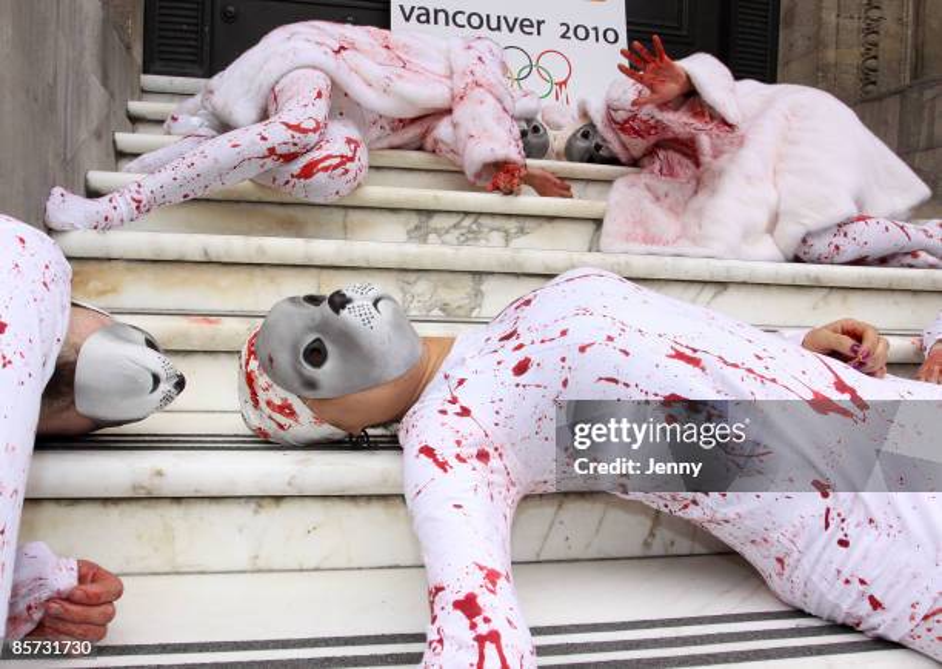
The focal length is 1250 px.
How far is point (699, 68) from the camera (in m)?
2.947
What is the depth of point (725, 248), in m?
2.923
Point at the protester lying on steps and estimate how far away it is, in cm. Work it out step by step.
Location: (328, 123)
Opposite edges: (51, 197), (531, 96)
Apparent size = √((531 − 51)² + (197 − 96)²) = 491 px
Real size ≈ 117.2 cm
Depth = focal length × real size / apparent size = 1250 × 117.2 / 491 = 298.4 cm
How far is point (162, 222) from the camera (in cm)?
283.0
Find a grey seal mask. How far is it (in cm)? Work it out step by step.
Location: (337, 342)
Opposite edges: (256, 351), (417, 334)
Apparent size = √((417 − 256)² + (351 − 334)²) = 162 px
Real size ≈ 25.3 cm
Depth = focal length × real size / apparent size = 1250 × 25.3 / 162 = 195.2 cm
